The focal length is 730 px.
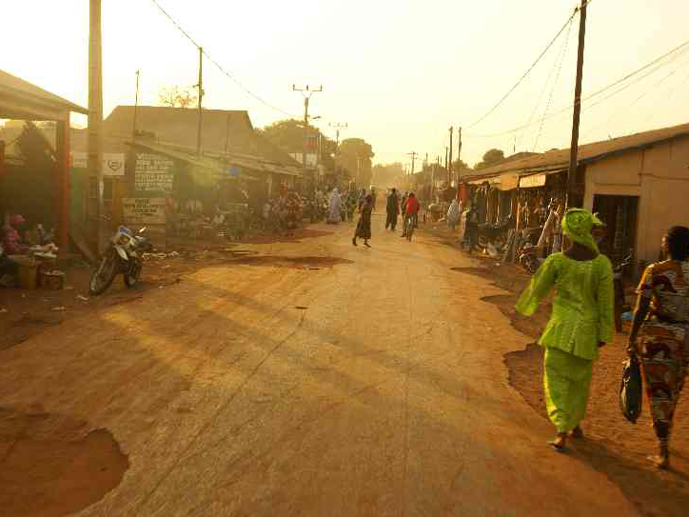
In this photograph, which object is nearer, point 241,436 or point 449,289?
point 241,436

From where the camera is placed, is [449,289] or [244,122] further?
[244,122]

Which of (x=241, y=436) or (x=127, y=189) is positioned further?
(x=127, y=189)

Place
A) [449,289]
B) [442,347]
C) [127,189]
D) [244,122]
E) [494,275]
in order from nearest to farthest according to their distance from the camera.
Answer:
[442,347], [449,289], [494,275], [127,189], [244,122]

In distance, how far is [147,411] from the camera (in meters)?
5.44

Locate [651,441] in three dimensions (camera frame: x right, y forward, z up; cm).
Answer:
(234, 557, -140)

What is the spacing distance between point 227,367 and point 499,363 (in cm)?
294

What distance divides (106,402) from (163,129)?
49863mm

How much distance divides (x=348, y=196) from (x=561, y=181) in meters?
26.6

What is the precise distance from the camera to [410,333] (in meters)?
9.07

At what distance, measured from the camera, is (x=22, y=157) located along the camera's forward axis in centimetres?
1533

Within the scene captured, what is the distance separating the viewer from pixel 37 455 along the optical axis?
4.54m

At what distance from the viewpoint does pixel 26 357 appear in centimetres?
707

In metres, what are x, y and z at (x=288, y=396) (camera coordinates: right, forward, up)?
(-0.46, 6.00, -1.13)

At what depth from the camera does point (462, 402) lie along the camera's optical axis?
20.3 feet

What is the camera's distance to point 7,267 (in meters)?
11.6

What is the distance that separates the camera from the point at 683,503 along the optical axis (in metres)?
4.34

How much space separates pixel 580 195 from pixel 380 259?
18.3 ft

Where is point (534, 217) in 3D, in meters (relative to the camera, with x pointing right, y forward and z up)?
(6.19, 23.82, 1.33)

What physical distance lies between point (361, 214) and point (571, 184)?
6854 mm

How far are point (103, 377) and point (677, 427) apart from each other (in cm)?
493

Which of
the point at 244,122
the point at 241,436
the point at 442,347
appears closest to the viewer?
the point at 241,436

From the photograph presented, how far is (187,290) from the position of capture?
11.9 metres
